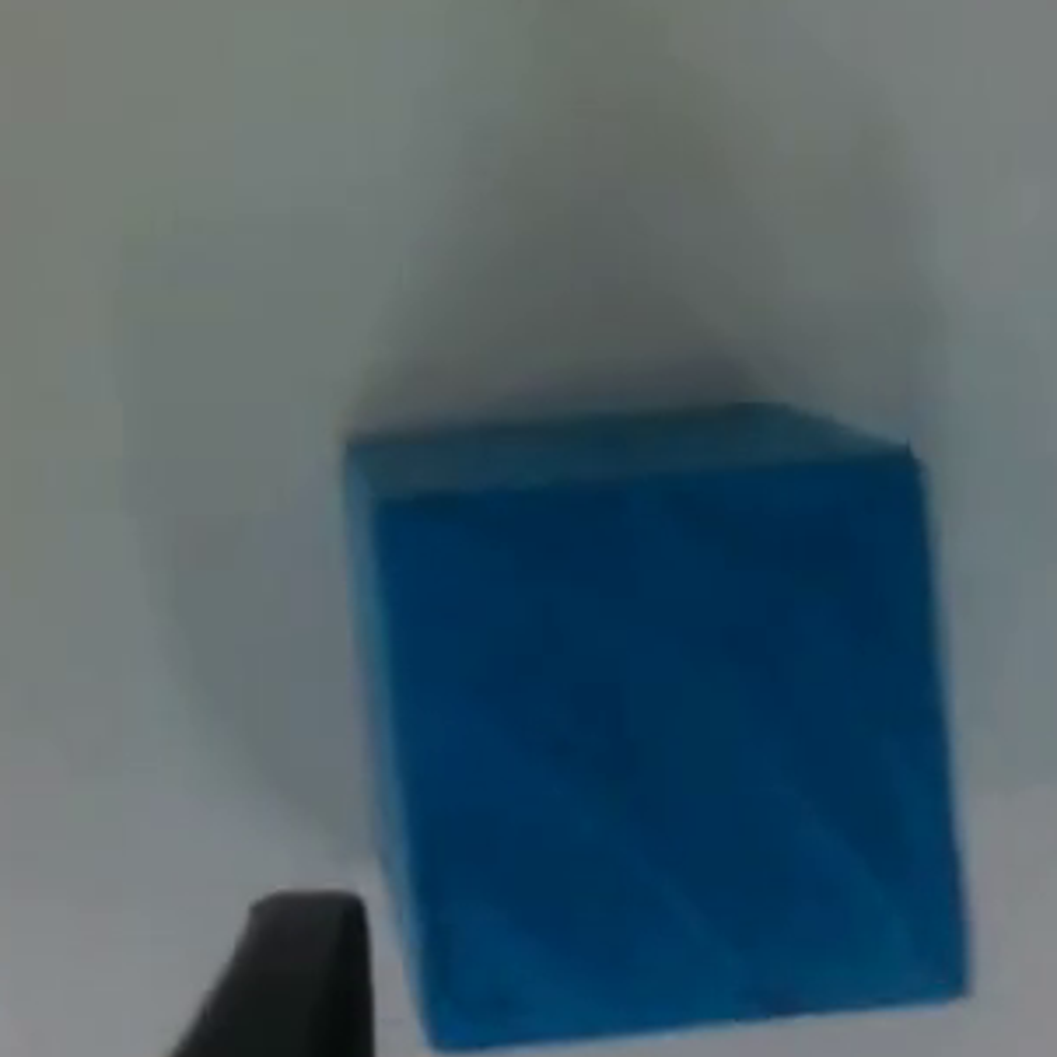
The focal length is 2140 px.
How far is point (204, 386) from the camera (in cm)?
23.5
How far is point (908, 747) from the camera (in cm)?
18.7
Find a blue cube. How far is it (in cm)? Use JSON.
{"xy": [652, 715], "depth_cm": 18.6}
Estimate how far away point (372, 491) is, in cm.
19.2
